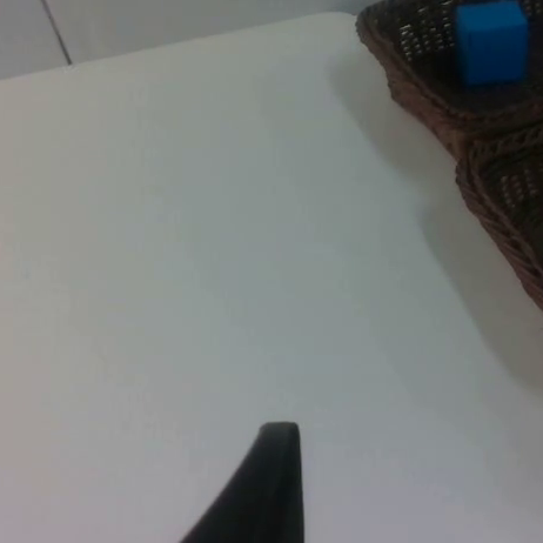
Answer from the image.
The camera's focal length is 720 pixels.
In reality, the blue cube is 56 mm wide.
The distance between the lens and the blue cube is 587 mm.
